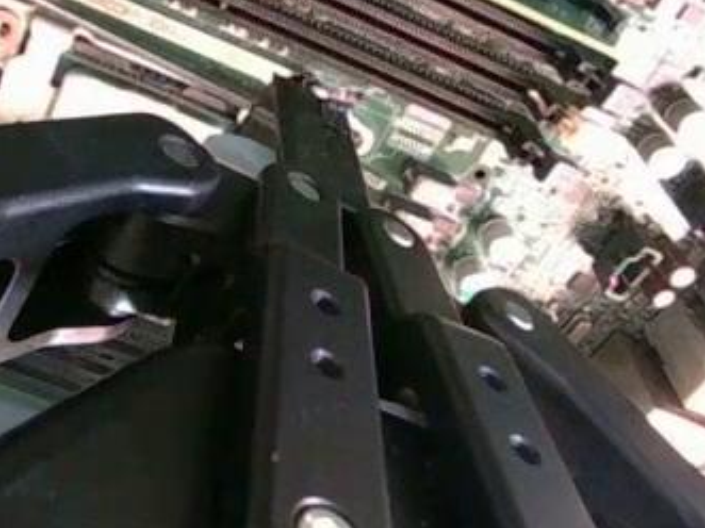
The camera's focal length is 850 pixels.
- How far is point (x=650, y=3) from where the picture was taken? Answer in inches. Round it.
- 7 inches
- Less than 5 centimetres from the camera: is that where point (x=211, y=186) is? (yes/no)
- no
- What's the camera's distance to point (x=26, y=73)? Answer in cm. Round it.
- 17 centimetres
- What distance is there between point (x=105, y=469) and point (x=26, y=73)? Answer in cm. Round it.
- 13 centimetres
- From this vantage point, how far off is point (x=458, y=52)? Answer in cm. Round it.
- 18 centimetres
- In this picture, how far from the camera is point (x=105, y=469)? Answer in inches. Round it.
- 3 inches
